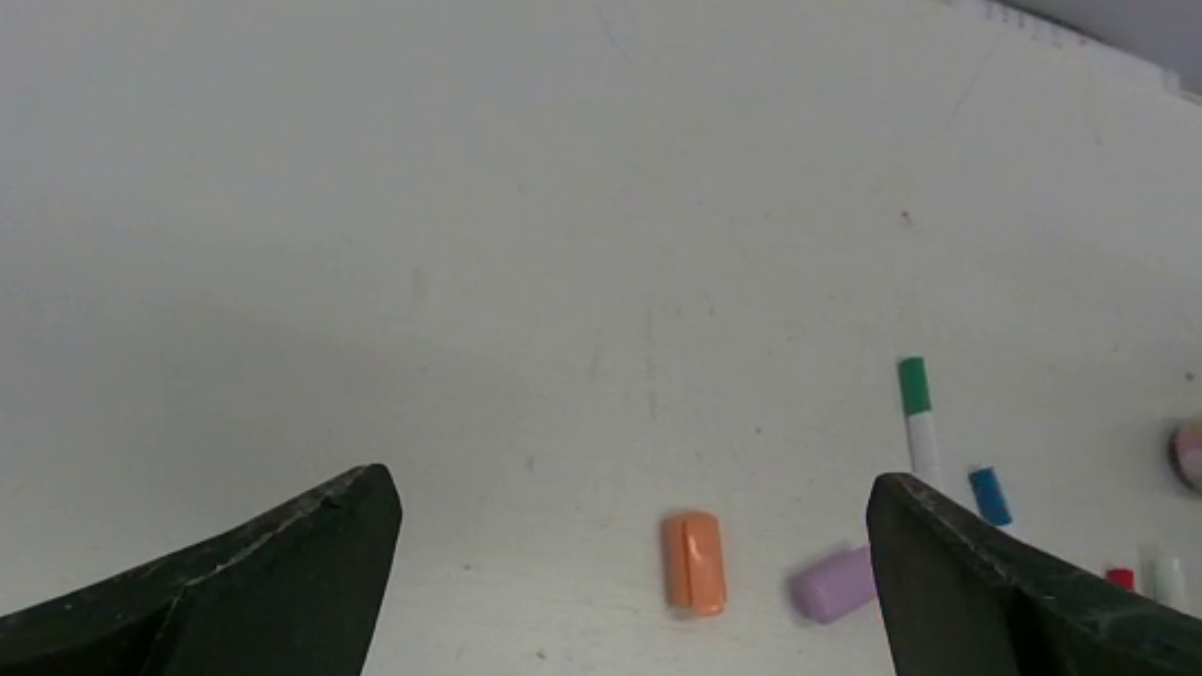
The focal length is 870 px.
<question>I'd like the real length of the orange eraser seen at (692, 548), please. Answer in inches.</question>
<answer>2</answer>
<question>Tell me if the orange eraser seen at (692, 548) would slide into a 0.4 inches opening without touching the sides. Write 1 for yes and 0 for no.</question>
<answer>0</answer>
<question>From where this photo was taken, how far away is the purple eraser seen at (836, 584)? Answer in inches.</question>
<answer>15</answer>
